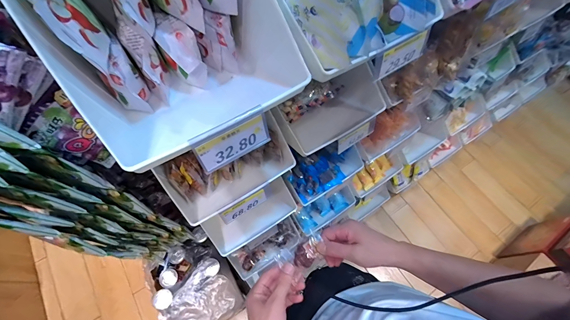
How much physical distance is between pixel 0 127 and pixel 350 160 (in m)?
0.675

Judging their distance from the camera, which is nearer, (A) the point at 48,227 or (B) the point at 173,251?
(A) the point at 48,227

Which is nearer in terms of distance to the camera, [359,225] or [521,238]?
[359,225]

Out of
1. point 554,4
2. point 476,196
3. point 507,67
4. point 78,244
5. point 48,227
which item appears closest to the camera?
point 48,227

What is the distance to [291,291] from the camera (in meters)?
0.449

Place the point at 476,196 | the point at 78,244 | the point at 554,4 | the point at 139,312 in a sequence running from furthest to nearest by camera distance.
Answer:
the point at 476,196
the point at 139,312
the point at 554,4
the point at 78,244

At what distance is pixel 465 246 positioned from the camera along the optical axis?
59.13 inches

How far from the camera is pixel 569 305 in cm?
34.0

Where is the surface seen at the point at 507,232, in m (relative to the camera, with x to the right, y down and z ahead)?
(1.304, 0.424, 1.542)

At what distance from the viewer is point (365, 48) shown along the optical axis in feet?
1.019

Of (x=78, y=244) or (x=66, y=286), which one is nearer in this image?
(x=78, y=244)

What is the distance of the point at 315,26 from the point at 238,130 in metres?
0.143

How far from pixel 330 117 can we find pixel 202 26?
0.364 meters

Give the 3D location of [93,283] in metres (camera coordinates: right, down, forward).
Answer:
(-0.980, 0.633, 1.348)

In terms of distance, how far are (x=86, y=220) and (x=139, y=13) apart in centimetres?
30.4

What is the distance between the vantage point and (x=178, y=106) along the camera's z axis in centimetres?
35.8

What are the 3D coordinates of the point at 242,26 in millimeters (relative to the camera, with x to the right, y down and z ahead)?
(-59, -183, 360)

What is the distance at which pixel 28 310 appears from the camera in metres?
1.198

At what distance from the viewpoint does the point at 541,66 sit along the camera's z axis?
119.0 cm

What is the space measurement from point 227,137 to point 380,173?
79.7 cm

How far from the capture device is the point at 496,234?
1.537m

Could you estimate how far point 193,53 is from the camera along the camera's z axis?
1.066 ft

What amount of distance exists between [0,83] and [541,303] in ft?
2.182
